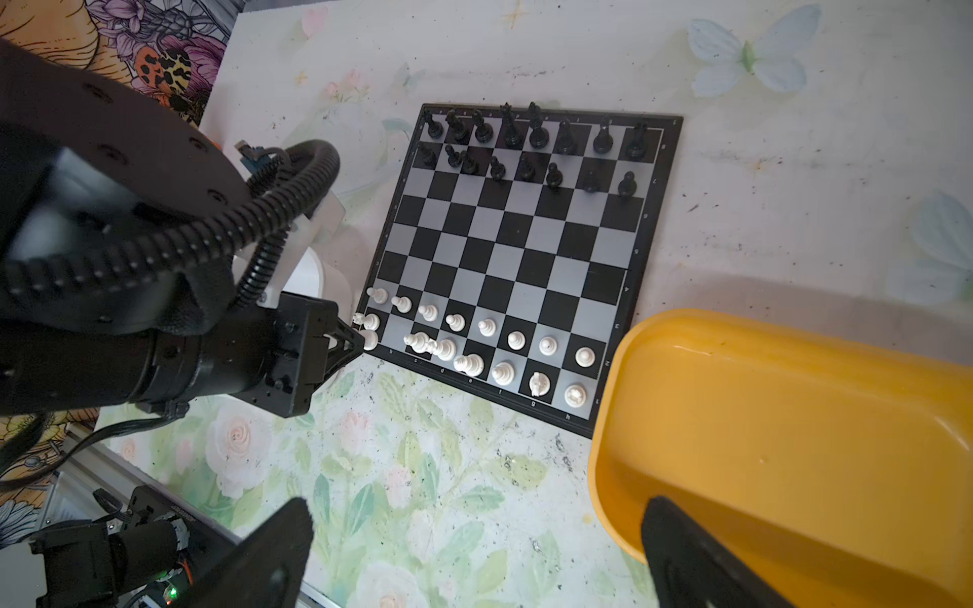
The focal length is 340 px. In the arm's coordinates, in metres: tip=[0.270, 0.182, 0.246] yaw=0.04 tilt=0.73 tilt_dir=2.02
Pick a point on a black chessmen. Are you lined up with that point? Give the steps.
Black chessmen: pixel (539, 136)
Where the gripper would land if lowered vertically: (560, 428)
Gap right in the image ≈ -0.005 m
Gap up in the image ≈ 0.268 m
Image right, in the arm's axes = (cos(yaw), sin(yaw)) = (cos(0.04), sin(0.04)) = (0.999, 0.040)
Image up, in the arm's axes = (-sin(yaw), cos(yaw)) = (-0.040, 0.999)
Move = gap right · image right + gap up · image up = -0.005 · (0.999, 0.040) + 0.268 · (-0.040, 0.999) = (-0.016, 0.268) m
Target = tip + move = (0.270, 0.182) + (-0.016, 0.268) = (0.254, 0.450) m
Distance to move = √((-0.016)² + 0.268²) = 0.268 m
Lined up (within 0.02 m)? 0.268 ≥ 0.02, so no
